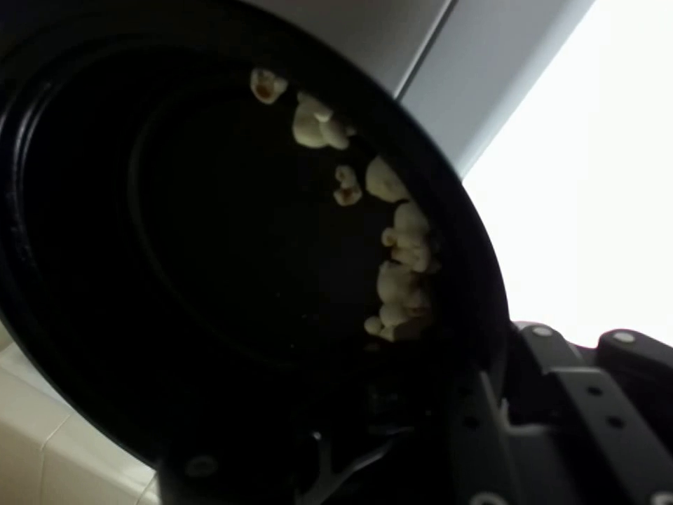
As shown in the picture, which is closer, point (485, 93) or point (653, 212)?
point (485, 93)

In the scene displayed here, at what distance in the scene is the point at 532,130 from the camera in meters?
0.455

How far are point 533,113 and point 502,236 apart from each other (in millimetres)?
129

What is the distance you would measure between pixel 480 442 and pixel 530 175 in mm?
435

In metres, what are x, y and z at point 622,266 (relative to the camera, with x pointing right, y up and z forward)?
(0.283, -0.014, 0.498)

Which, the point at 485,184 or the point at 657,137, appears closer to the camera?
the point at 657,137

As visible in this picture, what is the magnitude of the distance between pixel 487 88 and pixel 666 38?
314mm

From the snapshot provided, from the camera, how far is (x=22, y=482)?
849 mm

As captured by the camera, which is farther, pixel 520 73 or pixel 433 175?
pixel 520 73

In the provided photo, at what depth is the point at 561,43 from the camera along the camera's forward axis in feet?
0.538

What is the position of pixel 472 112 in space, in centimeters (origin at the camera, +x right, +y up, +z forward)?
(4.9, 5.0, 18.1)

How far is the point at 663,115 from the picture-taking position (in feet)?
1.371

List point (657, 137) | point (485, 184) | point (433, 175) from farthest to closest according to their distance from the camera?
point (485, 184), point (657, 137), point (433, 175)

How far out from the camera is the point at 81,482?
782mm

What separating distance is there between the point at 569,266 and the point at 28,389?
793mm

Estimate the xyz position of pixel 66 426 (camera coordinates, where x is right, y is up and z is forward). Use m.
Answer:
(-0.404, -0.261, 0.789)

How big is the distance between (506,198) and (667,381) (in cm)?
40.4

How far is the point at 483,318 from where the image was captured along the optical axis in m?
0.127

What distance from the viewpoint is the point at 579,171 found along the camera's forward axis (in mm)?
462

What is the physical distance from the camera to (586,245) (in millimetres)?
499

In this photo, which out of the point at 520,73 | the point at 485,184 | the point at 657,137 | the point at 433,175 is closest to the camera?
the point at 433,175

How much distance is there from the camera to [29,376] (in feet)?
2.700

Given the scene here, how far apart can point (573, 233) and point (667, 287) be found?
108 millimetres
